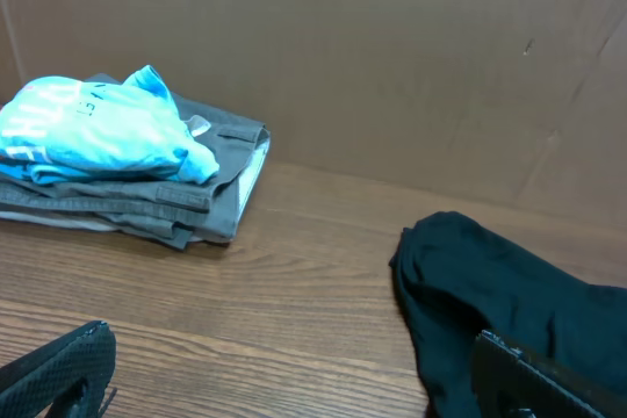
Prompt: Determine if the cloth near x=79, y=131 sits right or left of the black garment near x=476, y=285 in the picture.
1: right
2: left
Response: 2

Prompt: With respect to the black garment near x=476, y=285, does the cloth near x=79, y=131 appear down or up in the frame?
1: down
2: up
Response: 2

